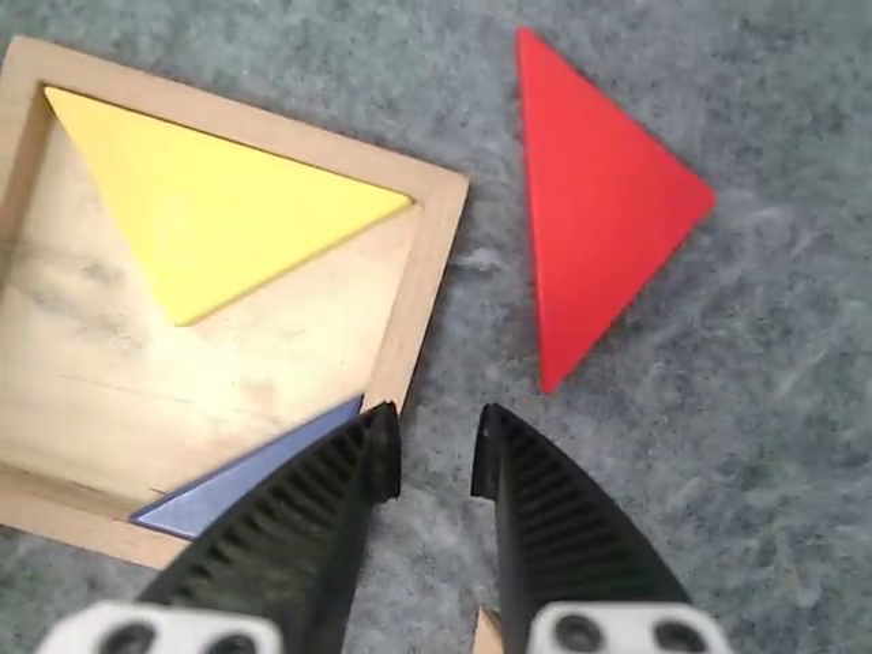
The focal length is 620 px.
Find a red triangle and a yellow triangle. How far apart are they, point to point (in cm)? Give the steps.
Red triangle: pixel (600, 205), depth: about 16.2 cm
Yellow triangle: pixel (206, 220), depth: about 16.1 cm
Gap in the image plane: about 10.3 cm
Depth gap = 16.2 - 16.1 = 0.1 cm
Distance = sqrt(gap in the image plane^2 + depth gap^2) = sqrt(10.3^2 + 0.1^2) = 10.3 cm
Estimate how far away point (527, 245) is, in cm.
17.0
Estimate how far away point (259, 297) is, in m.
0.167
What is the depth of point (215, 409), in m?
0.168
